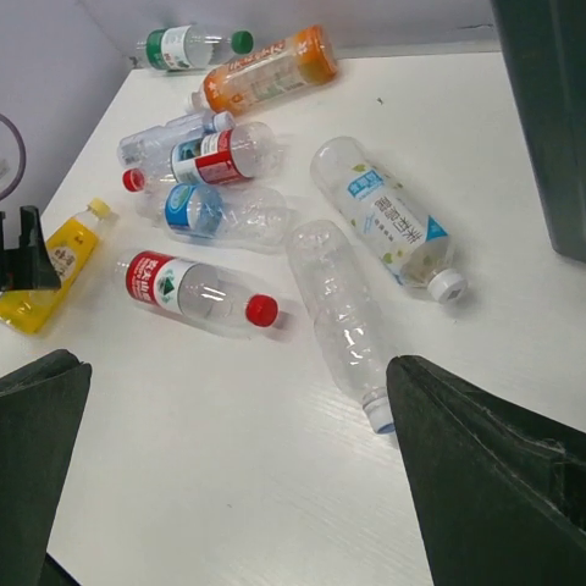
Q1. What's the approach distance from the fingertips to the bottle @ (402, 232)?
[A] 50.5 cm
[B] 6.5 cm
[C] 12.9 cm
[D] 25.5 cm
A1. D

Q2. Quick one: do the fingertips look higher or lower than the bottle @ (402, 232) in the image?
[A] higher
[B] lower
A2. B

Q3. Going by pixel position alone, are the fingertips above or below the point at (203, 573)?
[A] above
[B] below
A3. A

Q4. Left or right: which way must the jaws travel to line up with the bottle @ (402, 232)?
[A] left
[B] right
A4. B

